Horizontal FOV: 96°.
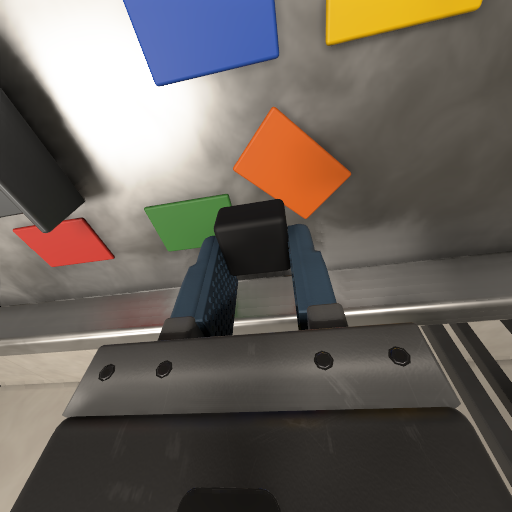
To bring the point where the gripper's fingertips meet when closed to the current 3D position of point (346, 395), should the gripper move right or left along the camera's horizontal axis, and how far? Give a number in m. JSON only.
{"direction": "right", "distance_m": 0.018}

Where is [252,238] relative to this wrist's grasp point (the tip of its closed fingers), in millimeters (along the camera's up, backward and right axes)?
(8, 24, -4)

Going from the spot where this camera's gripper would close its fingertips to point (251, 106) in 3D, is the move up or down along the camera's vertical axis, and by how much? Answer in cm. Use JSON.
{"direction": "up", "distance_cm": 11.5}

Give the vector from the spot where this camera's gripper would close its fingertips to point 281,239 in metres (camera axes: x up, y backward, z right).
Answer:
(0.008, 0.024, 0.010)

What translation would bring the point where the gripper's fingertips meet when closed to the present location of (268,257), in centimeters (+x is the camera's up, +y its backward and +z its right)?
(0.0, 1.6, 0.4)

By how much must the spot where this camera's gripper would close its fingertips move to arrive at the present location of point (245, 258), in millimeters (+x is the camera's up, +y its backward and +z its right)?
(-1, 15, -8)

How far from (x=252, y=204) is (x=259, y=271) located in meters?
0.04

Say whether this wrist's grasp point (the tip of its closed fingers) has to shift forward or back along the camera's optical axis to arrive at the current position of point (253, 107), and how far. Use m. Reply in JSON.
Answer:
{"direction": "forward", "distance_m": 0.046}

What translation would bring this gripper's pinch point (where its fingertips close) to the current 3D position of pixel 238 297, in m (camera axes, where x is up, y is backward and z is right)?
(-0.050, -0.149, -0.024)

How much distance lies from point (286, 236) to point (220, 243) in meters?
0.03

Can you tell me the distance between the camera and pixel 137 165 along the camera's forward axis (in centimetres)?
20.9

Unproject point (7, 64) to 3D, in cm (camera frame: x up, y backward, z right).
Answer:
(13.5, -16.3, -17.6)

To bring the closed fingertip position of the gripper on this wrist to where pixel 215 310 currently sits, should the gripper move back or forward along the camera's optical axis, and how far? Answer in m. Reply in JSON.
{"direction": "back", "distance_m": 0.034}

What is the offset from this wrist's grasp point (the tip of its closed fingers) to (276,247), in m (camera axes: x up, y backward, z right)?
(0.004, 0.021, 0.008)

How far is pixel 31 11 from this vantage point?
0.477 feet

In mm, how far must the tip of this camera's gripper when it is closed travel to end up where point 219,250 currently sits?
27

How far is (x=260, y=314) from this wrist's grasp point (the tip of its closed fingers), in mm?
142

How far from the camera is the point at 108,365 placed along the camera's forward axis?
0.07 metres

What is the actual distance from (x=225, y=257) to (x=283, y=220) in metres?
0.04

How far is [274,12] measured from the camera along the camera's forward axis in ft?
0.46
